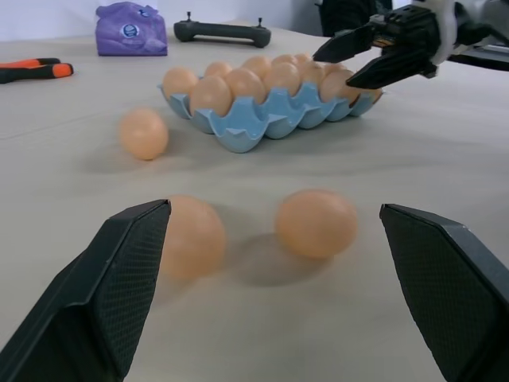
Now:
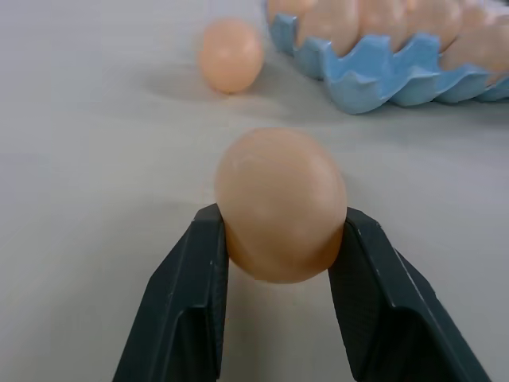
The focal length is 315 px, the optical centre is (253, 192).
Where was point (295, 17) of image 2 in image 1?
[185, 95]
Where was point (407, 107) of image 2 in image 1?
[280, 138]
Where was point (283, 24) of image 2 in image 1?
[178, 101]
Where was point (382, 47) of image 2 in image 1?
[249, 104]
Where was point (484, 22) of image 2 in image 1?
[317, 71]
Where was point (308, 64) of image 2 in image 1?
[202, 125]
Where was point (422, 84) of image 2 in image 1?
[280, 123]
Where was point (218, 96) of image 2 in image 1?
[141, 163]
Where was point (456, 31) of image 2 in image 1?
[300, 81]
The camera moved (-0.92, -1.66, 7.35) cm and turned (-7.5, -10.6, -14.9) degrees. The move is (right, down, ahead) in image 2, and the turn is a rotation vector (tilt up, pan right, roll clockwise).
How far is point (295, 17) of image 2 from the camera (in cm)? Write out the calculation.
Match in image 1: (185, 95)
Lens distortion: small
With the camera's turn undone = (185, 95) rotated by (7.5, 10.6, 14.9) degrees = (275, 43)
Shift in y = 43 - 17 = 26 px
Pixels from centre = 43 - 192 = -149 px
Depth = (focal length * move down - pixels from centre * move ahead) / shift = (315 * (-1.66) - (-149) * 7.35) / 26 = (-522.9 - (-1095.15)) / 26 = 572.25 / 26 = 22.0 cm
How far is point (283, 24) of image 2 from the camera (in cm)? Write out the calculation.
Match in image 1: (178, 101)
Lens distortion: small
With the camera's turn undone = (178, 101) rotated by (7.5, 10.6, 14.9) degrees = (267, 48)
Shift in y = 48 - 24 = 24 px
Pixels from centre = 48 - 192 = -144 px
Depth = (focal length * move down - pixels from centre * move ahead) / shift = (315 * (-1.66) - (-144) * 7.35) / 24 = (-522.9 - (-1058.4)) / 24 = 535.5 / 24 = 22.3 cm
